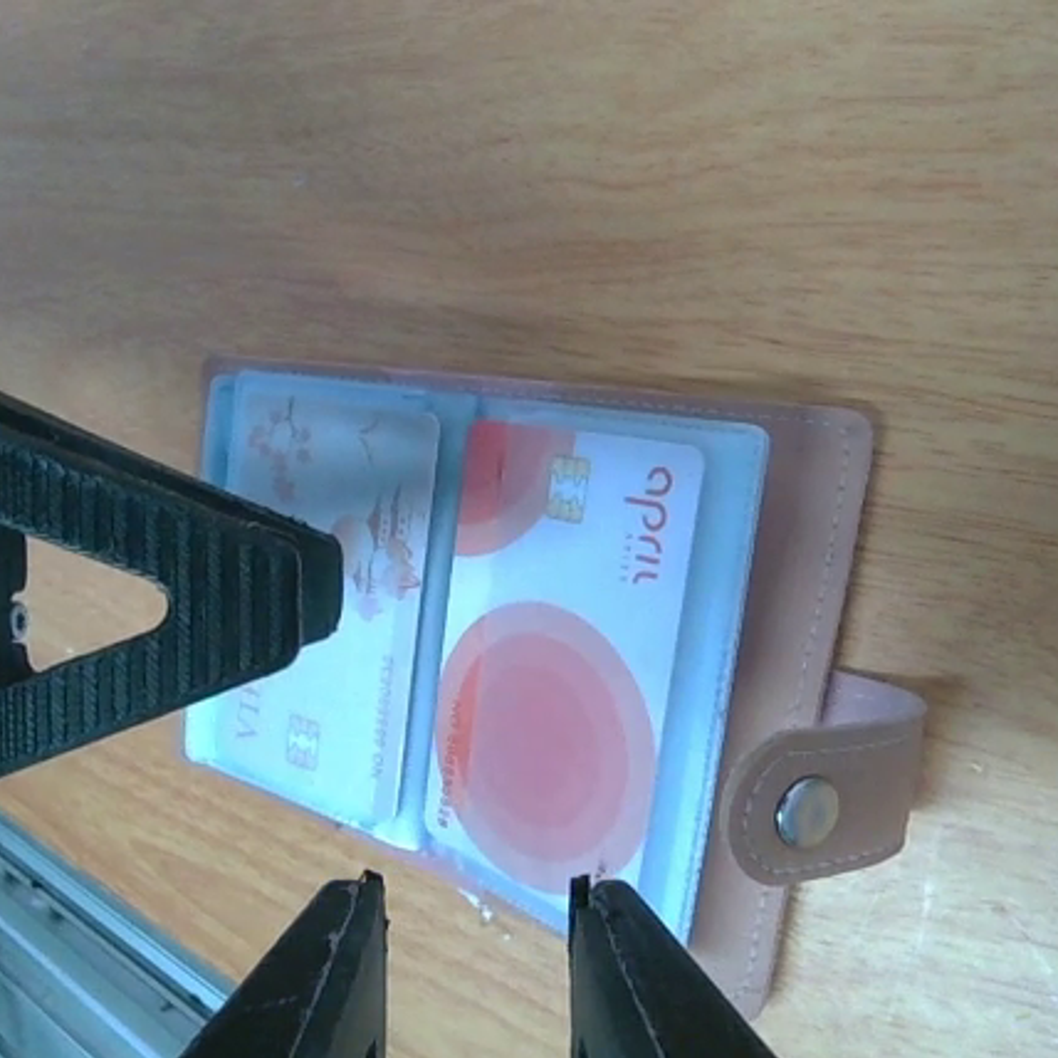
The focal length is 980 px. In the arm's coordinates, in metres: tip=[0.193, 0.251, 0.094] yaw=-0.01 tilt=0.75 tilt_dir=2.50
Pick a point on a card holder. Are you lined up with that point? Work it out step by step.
Card holder: at (804, 784)
Where the gripper would land, going straight down: (781, 772)
Offset right in the image ≈ 0.016 m
Offset up in the image ≈ 0.007 m
Image right, in the arm's axes = (cos(yaw), sin(yaw)) = (cos(-0.01), sin(-0.01)) = (1.000, -0.010)
Image up, in the arm's axes = (-sin(yaw), cos(yaw)) = (0.010, 1.000)
Move = offset right · image right + offset up · image up = 0.016 · (1.000, -0.010) + 0.007 · (0.010, 1.000) = (0.016, 0.007) m
Target = tip + move = (0.193, 0.251) + (0.016, 0.007) = (0.209, 0.258) m
Distance to move = √(0.016² + 0.007²) = 0.017 m
Lined up (within 0.02 m)? 0.017 < 0.02, so yes
